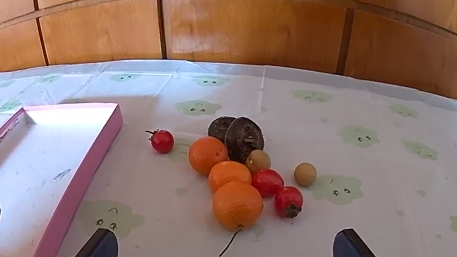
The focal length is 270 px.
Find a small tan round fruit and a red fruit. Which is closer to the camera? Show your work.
Small tan round fruit: pixel (304, 174), depth ≈ 26.0 cm
Red fruit: pixel (289, 198), depth ≈ 22.3 cm
Compare the depths: 22.3 < 26.0
Closer to the camera: red fruit
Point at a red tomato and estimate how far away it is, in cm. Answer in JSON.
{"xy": [162, 139], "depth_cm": 29.4}
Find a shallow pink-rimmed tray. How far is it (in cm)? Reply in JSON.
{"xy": [42, 139], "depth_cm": 30.8}
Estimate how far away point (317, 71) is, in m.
0.527
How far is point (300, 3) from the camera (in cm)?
44.6
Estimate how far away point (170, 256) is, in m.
0.199
